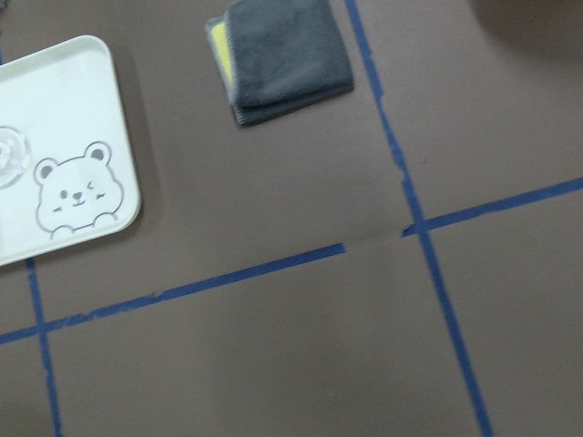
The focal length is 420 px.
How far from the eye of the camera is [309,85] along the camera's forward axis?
40.4 centimetres

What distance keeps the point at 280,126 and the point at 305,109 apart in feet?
0.098

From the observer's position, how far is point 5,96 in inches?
18.89

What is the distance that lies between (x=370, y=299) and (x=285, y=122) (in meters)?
0.189

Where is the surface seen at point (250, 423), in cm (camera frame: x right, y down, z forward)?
(-3.9, 19.1, 38.8)

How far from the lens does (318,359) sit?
0.385m

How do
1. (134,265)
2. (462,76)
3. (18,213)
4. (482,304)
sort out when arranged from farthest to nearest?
(18,213), (134,265), (462,76), (482,304)

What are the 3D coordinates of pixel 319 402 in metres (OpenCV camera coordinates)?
(0.024, 0.168, 0.380)

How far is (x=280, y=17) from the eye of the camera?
0.422m

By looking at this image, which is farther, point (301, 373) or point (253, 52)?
point (253, 52)

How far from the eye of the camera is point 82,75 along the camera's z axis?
46.6cm

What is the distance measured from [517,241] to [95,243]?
40.8 centimetres

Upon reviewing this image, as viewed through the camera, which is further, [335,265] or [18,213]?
[18,213]

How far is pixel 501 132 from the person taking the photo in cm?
38.3

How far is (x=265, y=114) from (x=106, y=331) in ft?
0.887

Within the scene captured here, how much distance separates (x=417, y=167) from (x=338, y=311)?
152mm

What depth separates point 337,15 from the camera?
0.425m

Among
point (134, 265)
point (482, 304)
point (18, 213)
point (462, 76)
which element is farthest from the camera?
point (18, 213)

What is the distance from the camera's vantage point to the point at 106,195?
44.1 centimetres

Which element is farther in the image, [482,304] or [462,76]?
[462,76]

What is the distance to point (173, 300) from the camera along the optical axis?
0.415m

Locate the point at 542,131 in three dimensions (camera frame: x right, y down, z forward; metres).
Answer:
(0.224, -0.077, 0.377)
